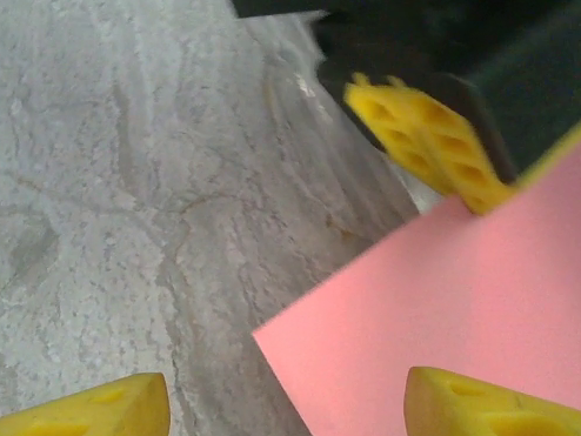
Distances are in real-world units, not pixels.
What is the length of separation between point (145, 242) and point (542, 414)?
0.124 metres

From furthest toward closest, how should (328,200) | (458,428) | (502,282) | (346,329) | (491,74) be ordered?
(328,200), (502,282), (346,329), (491,74), (458,428)

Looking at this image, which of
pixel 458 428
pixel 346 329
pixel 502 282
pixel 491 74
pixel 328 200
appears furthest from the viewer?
pixel 328 200

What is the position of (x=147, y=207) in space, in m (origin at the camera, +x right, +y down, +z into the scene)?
(-0.050, -0.004, 0.160)

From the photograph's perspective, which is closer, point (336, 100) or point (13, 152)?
point (336, 100)

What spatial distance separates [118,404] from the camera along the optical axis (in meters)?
0.076

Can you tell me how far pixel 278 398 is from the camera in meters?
0.144

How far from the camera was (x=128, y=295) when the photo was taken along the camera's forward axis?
149mm

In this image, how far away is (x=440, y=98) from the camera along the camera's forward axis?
0.318ft

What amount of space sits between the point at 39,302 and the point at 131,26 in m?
0.115

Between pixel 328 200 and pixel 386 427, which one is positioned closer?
pixel 386 427

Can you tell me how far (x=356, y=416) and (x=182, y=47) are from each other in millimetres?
151

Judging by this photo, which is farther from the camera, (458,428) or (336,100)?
(336,100)

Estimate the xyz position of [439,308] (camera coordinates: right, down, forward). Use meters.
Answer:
(0.044, 0.027, 0.136)

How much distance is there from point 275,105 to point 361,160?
0.132 ft

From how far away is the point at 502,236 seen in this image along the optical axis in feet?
0.485

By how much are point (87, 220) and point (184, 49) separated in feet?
0.262

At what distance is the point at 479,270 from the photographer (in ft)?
0.469

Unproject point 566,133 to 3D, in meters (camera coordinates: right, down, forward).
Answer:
(0.068, -0.021, 0.113)

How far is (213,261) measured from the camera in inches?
6.16

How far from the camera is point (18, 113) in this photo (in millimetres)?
166

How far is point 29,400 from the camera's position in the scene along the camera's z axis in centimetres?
13.4

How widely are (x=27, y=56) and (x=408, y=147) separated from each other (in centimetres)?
14.9
